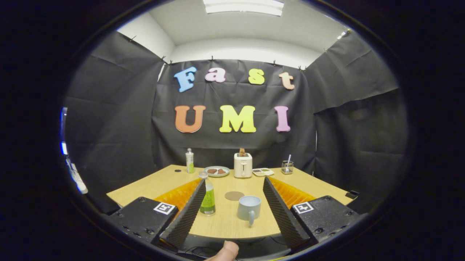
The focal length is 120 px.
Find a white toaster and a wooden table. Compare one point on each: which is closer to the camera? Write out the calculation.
White toaster: at (243, 164), depth ≈ 74.0 cm
Wooden table: at (160, 183), depth ≈ 51.1 cm
Comparison: 51.1 < 74.0
Closer to the camera: wooden table
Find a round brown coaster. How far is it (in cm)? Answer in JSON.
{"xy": [234, 195], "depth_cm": 46.9}
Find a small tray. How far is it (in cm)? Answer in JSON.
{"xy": [263, 172], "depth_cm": 81.5}
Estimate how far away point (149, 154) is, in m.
0.880
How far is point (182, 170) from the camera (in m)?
0.827
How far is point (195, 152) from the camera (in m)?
1.024
